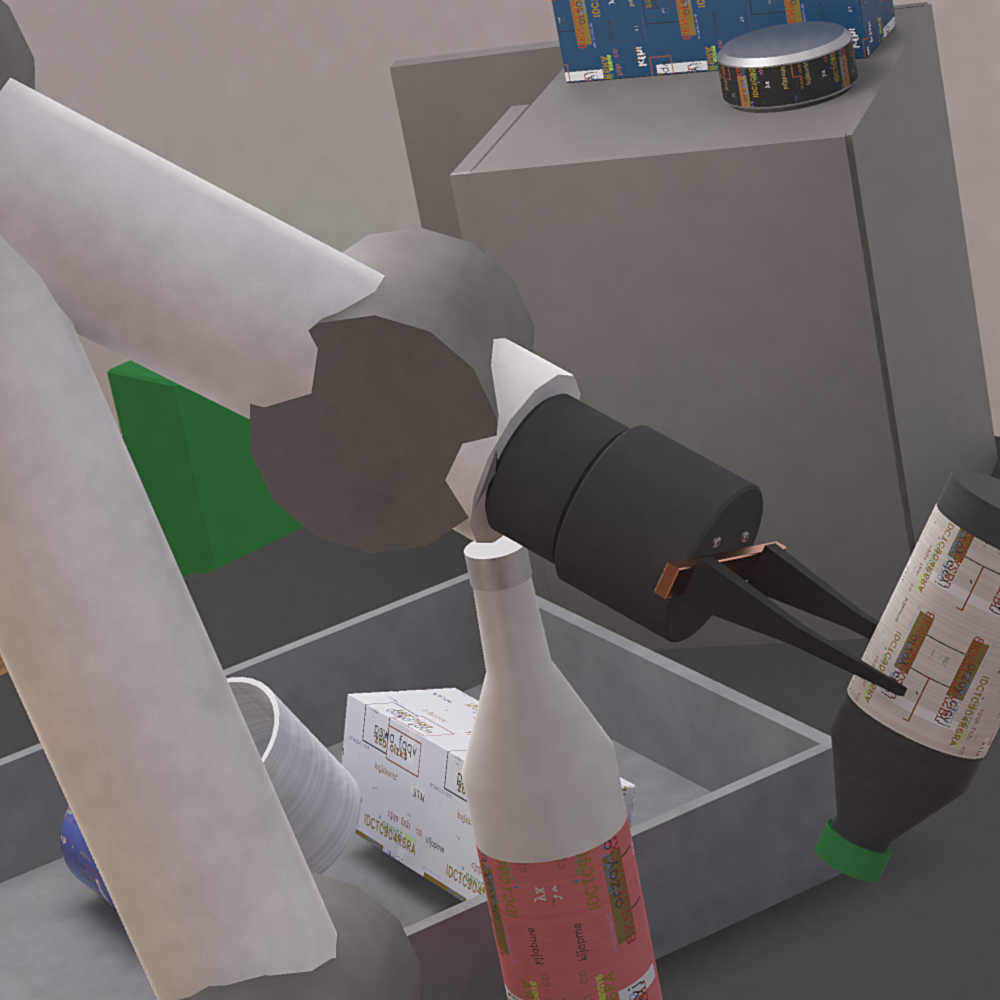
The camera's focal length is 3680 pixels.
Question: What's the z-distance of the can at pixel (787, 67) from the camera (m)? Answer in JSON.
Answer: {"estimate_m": 2.25}

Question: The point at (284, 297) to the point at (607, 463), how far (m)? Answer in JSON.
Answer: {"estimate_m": 0.15}

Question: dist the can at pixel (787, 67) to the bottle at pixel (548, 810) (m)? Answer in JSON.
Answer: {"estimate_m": 0.66}

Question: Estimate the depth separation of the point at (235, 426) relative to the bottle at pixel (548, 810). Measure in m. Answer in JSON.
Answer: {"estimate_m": 3.02}

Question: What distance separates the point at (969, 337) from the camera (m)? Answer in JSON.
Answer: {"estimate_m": 2.49}

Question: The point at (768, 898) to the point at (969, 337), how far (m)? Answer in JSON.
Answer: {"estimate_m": 0.61}

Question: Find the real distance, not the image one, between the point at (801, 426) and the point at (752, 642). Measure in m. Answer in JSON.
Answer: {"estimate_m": 0.15}

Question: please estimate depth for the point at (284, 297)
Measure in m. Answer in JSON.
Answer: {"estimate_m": 1.55}

